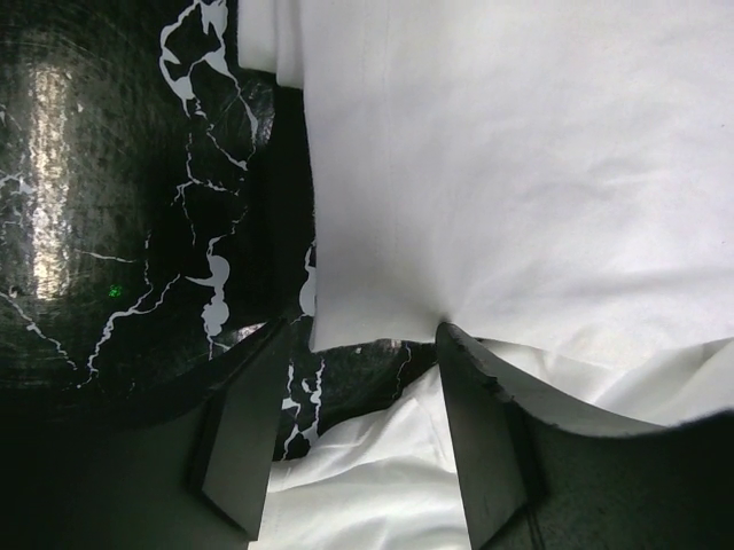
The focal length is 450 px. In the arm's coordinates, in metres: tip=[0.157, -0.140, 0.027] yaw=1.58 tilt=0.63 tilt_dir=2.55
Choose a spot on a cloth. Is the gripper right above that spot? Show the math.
Cloth: pixel (375, 486)
Going straight down, the gripper lands at: (362, 336)
Gap right in the image: about 0.016 m
Gap up in the image: about -0.092 m
Image right, in the arm's axes = (cos(yaw), sin(yaw)) = (cos(1.58), sin(1.58)) = (-0.009, 1.000)
Image up, in the arm's axes = (-sin(yaw), cos(yaw)) = (-1.000, -0.009)
Move = gap right * image right + gap up * image up = 0.016 * (-0.009, 1.000) + (-0.092) * (-1.000, -0.009) = (0.092, 0.017) m
New position = tip + move = (0.157, -0.140) + (0.092, 0.017) = (0.249, -0.123) m
Distance to move = sqrt(0.092^2 + 0.017^2) = 0.094 m
Lined up (within 0.02 m)? 0.094 >= 0.02, so no
